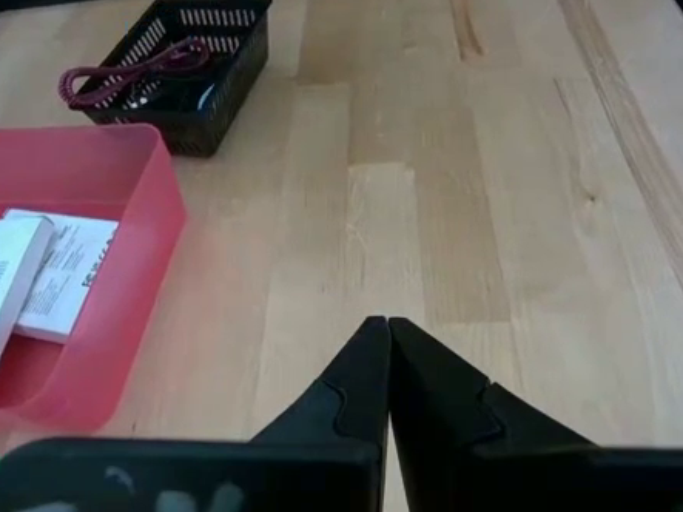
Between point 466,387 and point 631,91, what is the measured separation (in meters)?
0.390

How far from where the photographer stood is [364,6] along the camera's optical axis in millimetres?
492

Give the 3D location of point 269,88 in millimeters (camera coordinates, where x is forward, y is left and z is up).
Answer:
(431, 63, 145)

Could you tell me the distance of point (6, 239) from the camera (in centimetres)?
31.2

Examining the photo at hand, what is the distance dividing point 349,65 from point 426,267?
22.3 centimetres

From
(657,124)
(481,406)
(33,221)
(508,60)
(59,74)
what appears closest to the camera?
(481,406)

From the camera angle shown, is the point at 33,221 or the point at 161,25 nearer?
the point at 33,221

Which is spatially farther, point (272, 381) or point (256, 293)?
point (256, 293)

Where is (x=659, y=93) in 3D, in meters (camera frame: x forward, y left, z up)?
(0.372, -0.235, 0.120)

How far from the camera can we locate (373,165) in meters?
0.361

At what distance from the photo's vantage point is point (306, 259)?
0.319 metres

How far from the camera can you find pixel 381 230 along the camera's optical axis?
12.82 inches

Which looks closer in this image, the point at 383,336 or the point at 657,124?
the point at 383,336

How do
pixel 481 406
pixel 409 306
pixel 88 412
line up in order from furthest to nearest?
pixel 409 306 > pixel 88 412 > pixel 481 406

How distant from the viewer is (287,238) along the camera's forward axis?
33.1cm

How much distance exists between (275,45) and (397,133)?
6.88 inches

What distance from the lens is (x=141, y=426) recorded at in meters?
0.267

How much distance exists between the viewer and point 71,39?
526mm

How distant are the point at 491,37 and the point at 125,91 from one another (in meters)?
0.312

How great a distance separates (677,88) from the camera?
14.68 inches

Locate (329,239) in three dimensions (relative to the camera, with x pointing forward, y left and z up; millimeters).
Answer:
(326, 8, 11)

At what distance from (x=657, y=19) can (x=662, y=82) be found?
89 millimetres

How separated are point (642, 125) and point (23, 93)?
540 mm
